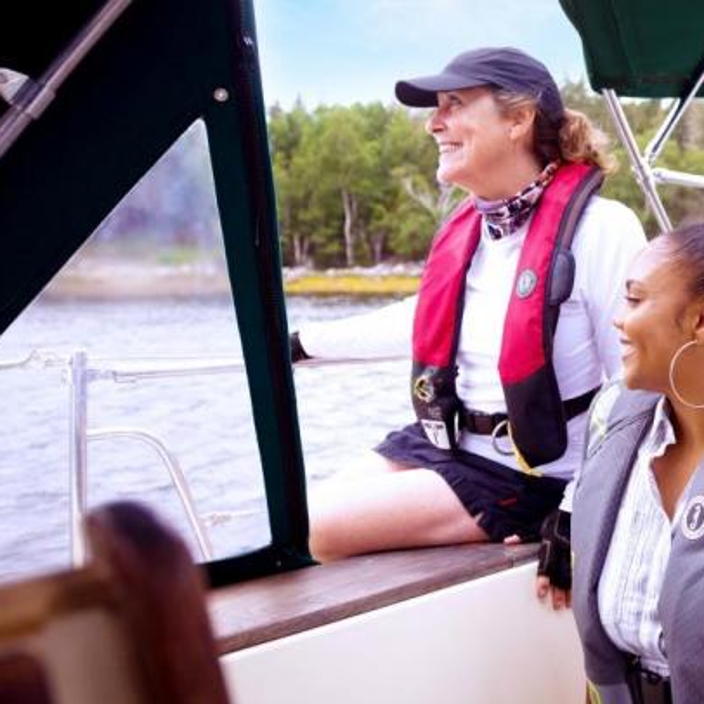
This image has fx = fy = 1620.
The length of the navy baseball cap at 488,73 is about 26.8 centimeters.
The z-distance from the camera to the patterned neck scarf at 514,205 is 279.3 centimeters.
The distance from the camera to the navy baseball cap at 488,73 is 274.3 centimeters.
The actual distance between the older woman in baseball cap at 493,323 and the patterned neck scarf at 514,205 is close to 20.6 centimeters.
